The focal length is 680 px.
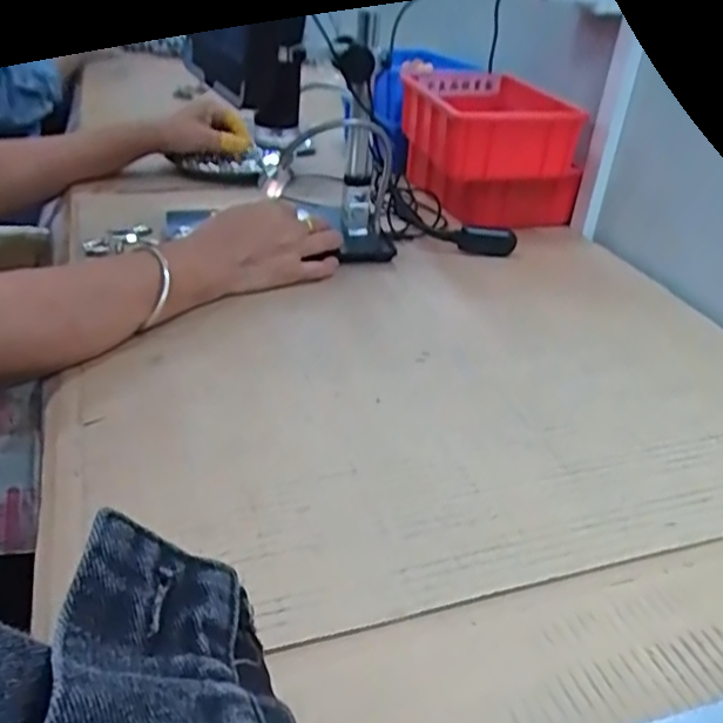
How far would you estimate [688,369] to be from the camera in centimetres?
48.9

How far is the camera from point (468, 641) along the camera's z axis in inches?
11.60

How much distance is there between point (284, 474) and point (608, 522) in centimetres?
17.4

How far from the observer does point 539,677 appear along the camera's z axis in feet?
0.927

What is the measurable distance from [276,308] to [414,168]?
354 millimetres

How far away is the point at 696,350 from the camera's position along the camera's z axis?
51.0 cm

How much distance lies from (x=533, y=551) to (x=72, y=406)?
0.908ft

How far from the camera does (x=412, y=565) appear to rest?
1.059 feet

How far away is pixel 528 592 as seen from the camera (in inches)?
12.50

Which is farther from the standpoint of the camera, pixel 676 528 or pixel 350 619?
pixel 676 528

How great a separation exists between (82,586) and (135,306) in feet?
1.035

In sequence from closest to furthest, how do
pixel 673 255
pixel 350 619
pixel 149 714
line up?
pixel 149 714 < pixel 350 619 < pixel 673 255

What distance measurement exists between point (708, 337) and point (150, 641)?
19.25 inches

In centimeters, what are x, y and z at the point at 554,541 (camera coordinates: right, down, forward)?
(9.8, 9.1, 34.2)

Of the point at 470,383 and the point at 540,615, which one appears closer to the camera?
the point at 540,615

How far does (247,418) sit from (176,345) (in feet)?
0.356

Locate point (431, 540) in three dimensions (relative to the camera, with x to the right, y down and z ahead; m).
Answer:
(0.035, 0.089, 0.337)

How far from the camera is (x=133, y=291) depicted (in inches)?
18.09

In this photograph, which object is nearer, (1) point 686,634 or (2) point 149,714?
(2) point 149,714

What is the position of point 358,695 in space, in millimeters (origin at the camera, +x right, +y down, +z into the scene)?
(-1, 133, 269)

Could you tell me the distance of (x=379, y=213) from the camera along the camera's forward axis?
62.0cm

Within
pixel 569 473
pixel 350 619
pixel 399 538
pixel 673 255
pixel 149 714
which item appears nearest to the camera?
pixel 149 714

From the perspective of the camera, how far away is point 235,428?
385 millimetres
